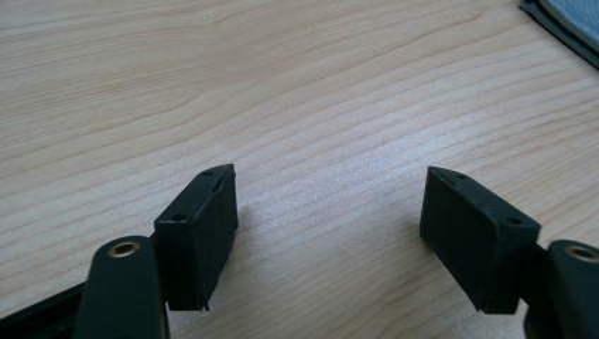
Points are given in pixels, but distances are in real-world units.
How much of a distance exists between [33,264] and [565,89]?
22.2 centimetres

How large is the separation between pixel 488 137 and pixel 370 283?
7.9 centimetres

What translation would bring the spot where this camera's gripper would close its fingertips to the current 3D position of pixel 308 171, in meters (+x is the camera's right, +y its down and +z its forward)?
(-0.006, -0.007, 0.004)

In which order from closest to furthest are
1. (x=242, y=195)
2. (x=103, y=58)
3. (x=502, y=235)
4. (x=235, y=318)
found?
(x=502, y=235) < (x=235, y=318) < (x=242, y=195) < (x=103, y=58)

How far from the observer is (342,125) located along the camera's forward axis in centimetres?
12.8

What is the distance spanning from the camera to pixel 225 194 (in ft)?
0.27

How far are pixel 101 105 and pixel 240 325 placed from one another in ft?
0.36

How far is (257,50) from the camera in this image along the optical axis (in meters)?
0.15

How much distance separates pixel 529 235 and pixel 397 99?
0.09 m

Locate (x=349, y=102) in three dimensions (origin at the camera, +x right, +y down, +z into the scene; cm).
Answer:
(2.2, -3.0, 13.4)

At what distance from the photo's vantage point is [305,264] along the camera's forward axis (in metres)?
0.10

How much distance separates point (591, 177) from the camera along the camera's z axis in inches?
4.57

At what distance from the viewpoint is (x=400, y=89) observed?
13.8 centimetres

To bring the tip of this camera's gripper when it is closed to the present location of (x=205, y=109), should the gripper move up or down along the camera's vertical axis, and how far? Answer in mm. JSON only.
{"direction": "up", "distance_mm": 34}

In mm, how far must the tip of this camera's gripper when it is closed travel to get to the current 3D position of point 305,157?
16

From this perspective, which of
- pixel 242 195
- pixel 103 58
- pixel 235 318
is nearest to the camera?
pixel 235 318

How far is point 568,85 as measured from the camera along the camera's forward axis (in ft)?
0.46

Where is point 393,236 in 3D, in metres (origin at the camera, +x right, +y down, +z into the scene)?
(0.032, 0.023, 0.104)

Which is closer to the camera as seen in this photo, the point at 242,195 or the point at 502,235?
the point at 502,235

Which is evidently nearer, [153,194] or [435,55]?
[153,194]

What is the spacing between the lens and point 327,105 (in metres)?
0.13

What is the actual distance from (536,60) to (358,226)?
0.13 metres

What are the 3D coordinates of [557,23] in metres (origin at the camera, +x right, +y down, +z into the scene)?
(0.133, -0.076, 0.158)

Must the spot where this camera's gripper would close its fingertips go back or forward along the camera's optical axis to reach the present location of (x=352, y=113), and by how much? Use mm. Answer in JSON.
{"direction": "forward", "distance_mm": 18}

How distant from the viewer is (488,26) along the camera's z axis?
16.2 cm

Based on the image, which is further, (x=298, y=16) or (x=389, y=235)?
(x=298, y=16)

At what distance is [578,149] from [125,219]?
17.6 cm
